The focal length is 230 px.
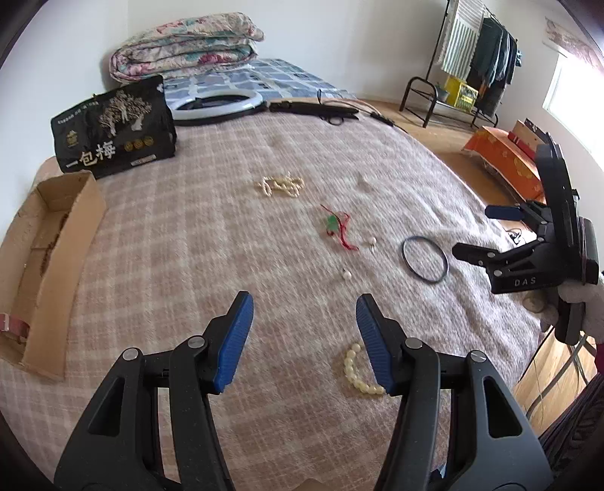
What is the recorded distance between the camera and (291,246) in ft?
0.809

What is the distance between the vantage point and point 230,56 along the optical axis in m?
0.818

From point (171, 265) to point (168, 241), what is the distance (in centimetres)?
3.4

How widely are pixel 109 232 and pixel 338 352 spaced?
300 millimetres

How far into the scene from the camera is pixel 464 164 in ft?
4.152

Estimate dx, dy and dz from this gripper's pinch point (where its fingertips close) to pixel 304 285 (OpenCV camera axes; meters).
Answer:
(0.002, 0.011, 0.090)

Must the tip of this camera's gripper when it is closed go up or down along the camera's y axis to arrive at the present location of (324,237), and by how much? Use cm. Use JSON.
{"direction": "up", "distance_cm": 3.6}

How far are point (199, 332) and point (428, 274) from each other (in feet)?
0.828

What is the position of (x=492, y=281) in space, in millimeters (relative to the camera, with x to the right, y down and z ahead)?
(152, 35, 138)

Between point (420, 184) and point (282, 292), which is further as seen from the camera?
point (420, 184)

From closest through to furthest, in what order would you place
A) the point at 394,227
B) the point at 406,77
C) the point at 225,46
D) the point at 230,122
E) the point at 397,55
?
the point at 394,227 < the point at 230,122 < the point at 225,46 < the point at 397,55 < the point at 406,77

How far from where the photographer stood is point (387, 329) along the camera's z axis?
85 millimetres

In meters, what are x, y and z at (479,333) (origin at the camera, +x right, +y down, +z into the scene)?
(0.211, 0.113, 0.200)

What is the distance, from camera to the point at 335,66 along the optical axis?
56.98 inches

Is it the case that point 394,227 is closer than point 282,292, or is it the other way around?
point 282,292

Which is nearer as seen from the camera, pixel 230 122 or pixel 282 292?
pixel 282 292

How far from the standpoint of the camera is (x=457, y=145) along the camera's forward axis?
4.866 ft

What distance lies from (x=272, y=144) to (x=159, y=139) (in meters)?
0.197

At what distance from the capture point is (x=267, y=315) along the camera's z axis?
0.196 m

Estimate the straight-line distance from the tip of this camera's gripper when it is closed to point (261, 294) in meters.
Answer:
0.088

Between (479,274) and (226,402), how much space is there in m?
0.335

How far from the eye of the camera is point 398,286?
0.761ft

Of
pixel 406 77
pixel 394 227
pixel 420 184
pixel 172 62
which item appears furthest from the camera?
pixel 406 77

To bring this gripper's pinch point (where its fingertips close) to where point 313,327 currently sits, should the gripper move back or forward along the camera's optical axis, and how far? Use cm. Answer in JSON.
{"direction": "forward", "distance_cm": 6.5}

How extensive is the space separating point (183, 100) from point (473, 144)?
68.88 inches

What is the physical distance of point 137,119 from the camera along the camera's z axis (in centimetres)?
26.2

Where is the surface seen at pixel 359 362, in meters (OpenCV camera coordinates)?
(0.050, 0.108, 0.179)
